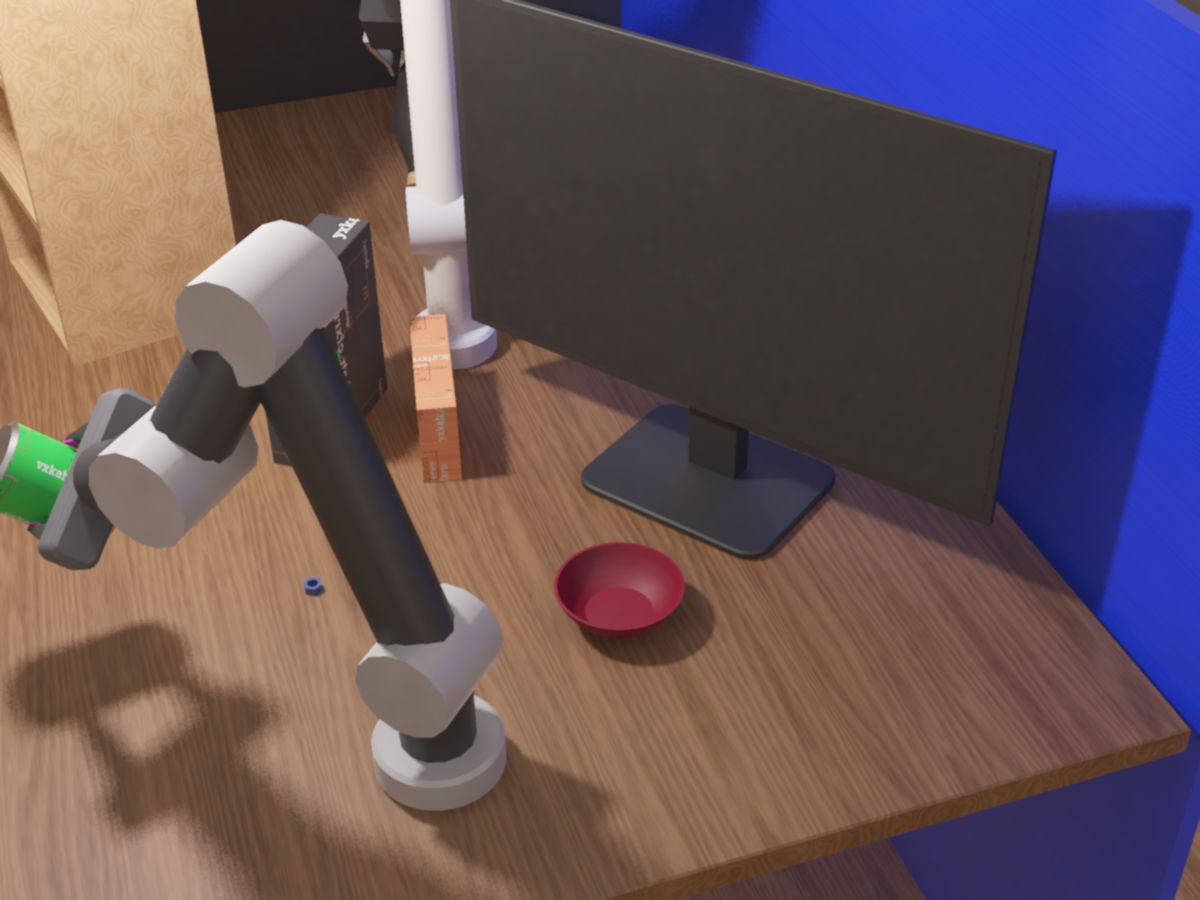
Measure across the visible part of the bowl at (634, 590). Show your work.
Physical span: about 11.9 cm
Edges: (554, 590), (684, 590)
Apparent span = 684 - 554 = 130 px
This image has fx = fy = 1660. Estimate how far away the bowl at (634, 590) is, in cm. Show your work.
Depth = focal length * physical span / apparent span = 1660 * 11.9 / 130 = 152.0 cm
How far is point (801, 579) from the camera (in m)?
1.565
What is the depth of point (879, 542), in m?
1.607
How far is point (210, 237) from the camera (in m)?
1.868
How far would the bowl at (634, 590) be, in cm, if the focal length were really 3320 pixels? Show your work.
Depth = focal length * physical span / apparent span = 3320 * 11.9 / 130 = 303.9 cm
